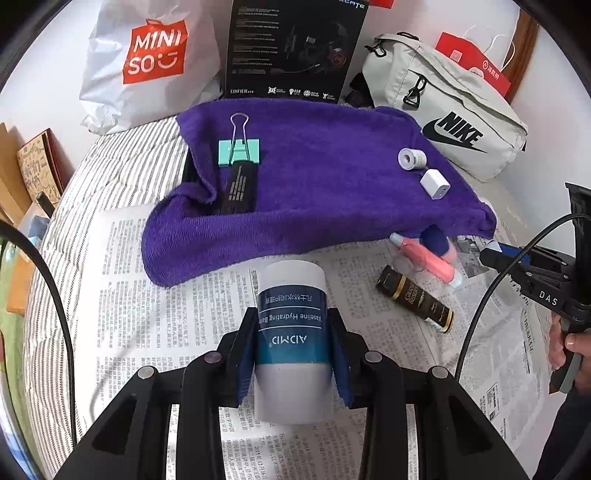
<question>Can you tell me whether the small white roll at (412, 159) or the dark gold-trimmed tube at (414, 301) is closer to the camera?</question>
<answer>The dark gold-trimmed tube.</answer>
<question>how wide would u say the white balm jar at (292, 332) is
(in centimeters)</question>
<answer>~3.1 cm.</answer>
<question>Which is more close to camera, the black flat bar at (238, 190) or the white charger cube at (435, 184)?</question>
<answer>The black flat bar.</answer>
